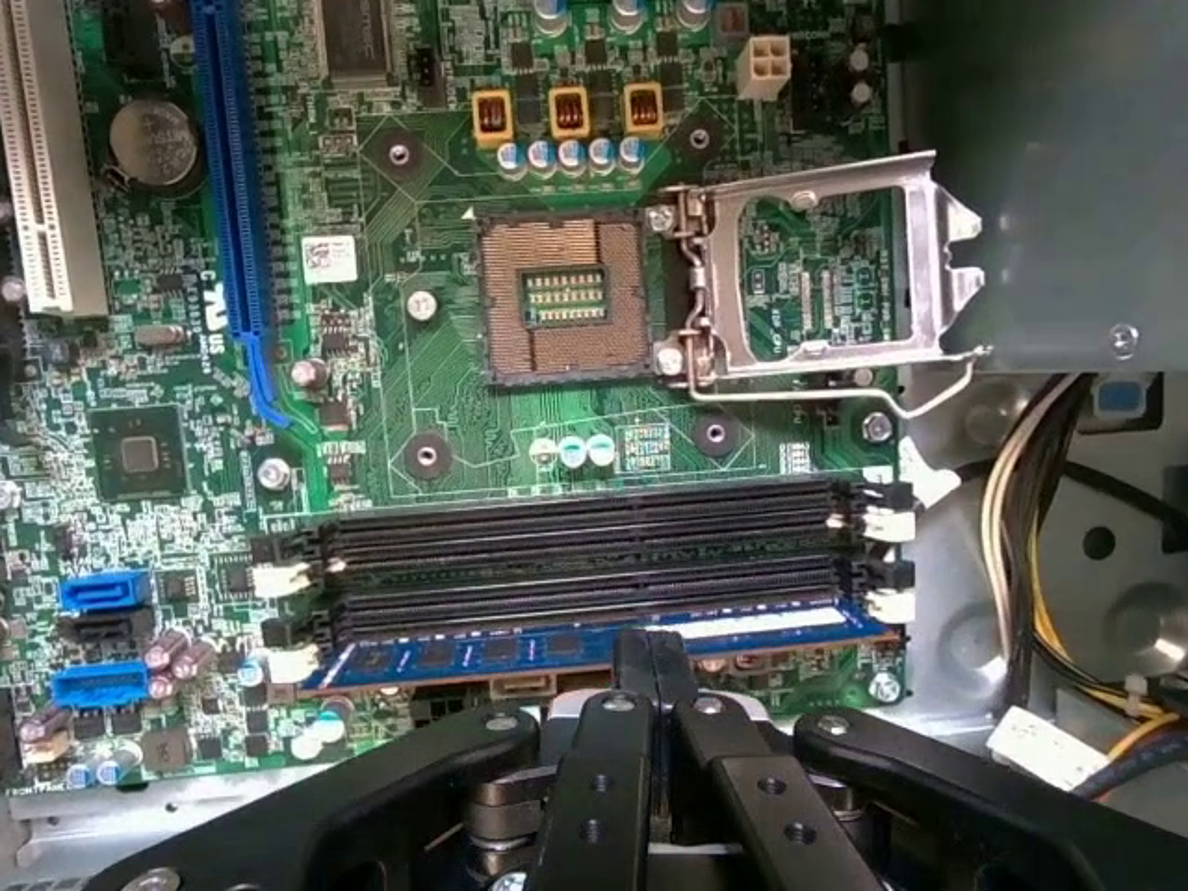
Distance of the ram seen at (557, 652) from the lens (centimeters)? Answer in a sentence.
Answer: The ram seen at (557, 652) lies at roughly 17.7 centimeters from the camera.
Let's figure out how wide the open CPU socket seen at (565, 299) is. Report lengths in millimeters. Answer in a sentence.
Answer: From the image, the width of the open CPU socket seen at (565, 299) is estimated at 40 millimeters.
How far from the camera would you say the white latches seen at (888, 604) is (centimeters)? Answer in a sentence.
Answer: The white latches seen at (888, 604) is at a depth of 18.3 centimeters.
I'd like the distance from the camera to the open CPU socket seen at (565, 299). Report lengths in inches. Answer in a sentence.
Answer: The open CPU socket seen at (565, 299) appears at a camera distance of 7.3 inches.
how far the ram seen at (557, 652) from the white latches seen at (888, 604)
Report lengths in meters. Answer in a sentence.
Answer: Going straight from the ram seen at (557, 652) to the white latches seen at (888, 604) covers 0.083 meters.
